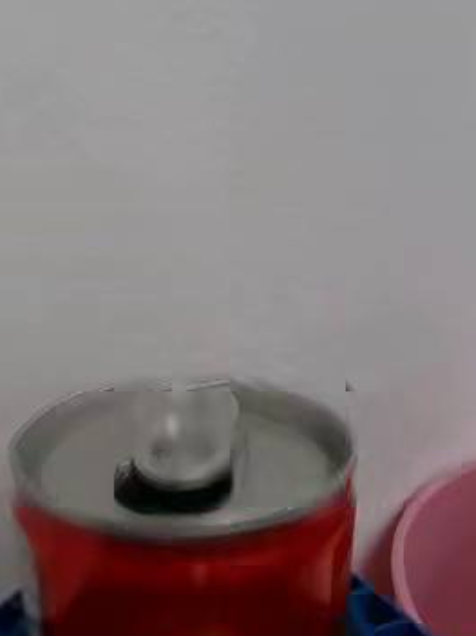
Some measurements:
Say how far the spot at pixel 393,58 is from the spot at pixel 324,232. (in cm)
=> 5.1 cm
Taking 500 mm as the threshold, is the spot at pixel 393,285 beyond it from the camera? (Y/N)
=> N
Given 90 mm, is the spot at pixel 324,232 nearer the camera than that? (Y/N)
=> N
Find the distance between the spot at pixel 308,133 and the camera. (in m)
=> 0.200 m
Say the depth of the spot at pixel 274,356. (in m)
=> 0.219 m
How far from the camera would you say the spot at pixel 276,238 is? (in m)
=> 0.204 m
